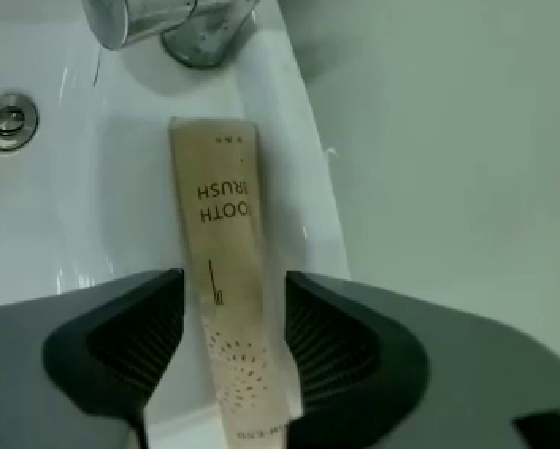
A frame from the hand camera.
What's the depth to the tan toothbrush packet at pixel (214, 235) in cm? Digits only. 11.5
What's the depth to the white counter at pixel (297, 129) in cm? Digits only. 13.4
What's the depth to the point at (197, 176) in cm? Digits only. 11.3
